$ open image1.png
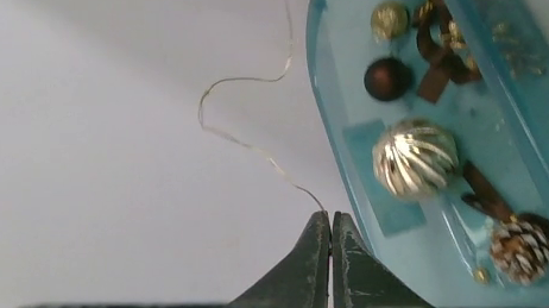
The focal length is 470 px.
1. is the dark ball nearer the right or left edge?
right
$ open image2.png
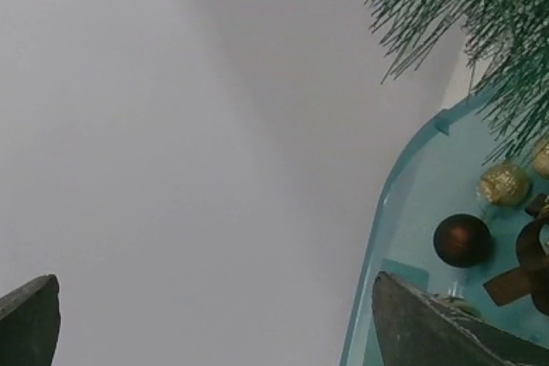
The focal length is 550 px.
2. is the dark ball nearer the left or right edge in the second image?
right
